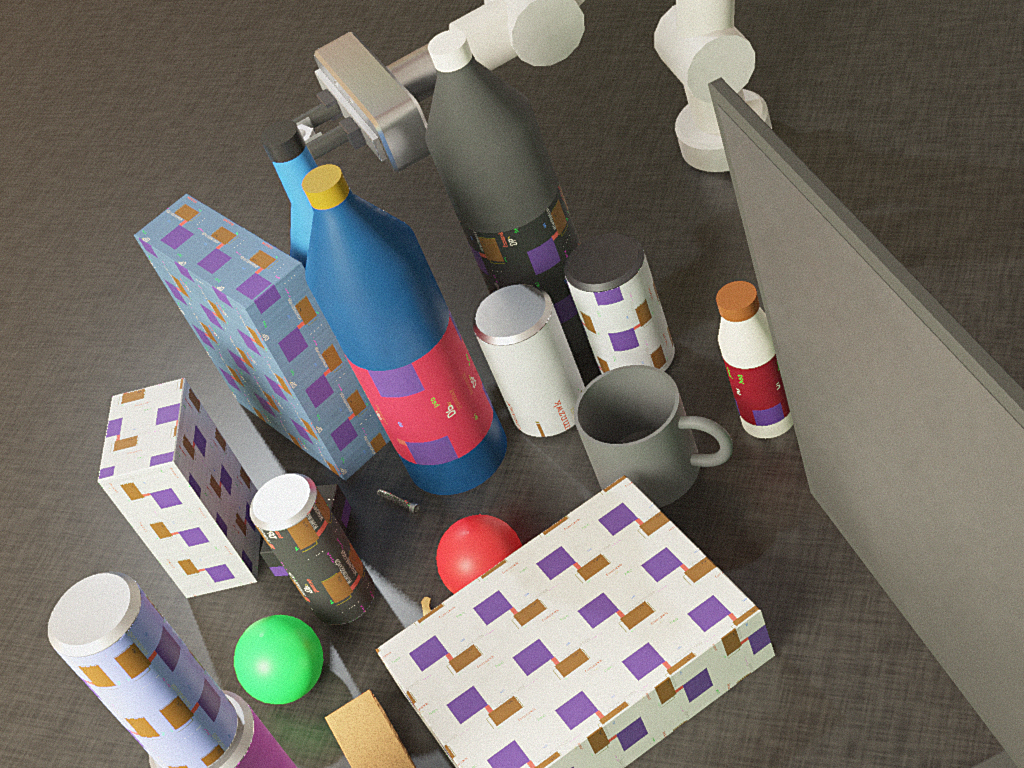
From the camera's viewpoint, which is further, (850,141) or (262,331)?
(850,141)

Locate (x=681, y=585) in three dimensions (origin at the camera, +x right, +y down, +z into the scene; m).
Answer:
(0.119, 0.141, 1.112)

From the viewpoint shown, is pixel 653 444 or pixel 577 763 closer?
pixel 577 763

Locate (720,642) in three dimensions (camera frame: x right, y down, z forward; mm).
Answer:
(141, 175, 1075)

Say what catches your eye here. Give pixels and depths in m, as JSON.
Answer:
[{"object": "mug", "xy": [636, 416], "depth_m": 1.280}, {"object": "can", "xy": [142, 671], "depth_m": 0.838}]

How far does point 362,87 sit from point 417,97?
53mm

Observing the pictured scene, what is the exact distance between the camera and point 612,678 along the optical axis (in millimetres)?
1078

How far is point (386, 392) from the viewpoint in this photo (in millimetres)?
1224

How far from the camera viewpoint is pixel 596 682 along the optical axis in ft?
3.540

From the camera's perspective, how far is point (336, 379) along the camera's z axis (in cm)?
130.1

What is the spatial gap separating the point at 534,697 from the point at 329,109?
1.814ft

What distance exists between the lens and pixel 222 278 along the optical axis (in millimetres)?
1240

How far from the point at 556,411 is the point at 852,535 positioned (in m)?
0.352

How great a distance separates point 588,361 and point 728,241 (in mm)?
174

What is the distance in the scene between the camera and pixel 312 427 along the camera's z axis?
4.301ft

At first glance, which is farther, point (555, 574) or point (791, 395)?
point (555, 574)

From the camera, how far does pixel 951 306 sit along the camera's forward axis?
1.290 m

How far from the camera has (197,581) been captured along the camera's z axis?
130.4 cm
